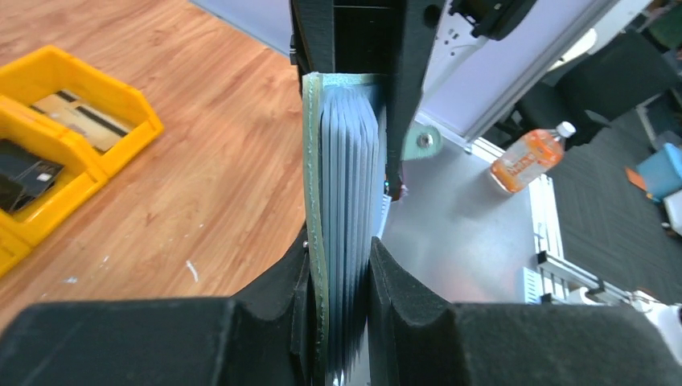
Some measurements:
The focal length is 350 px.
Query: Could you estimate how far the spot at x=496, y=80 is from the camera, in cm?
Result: The spot at x=496, y=80 sits about 80.1 centimeters away.
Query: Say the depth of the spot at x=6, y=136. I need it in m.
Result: 0.454 meters or so.
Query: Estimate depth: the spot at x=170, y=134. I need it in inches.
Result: It's 23.0 inches away.
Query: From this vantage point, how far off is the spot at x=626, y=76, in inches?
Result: Its depth is about 80.1 inches.
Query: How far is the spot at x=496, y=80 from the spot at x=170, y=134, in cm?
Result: Looks like 70.0 centimeters.
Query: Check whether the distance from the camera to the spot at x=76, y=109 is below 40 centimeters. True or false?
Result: False.
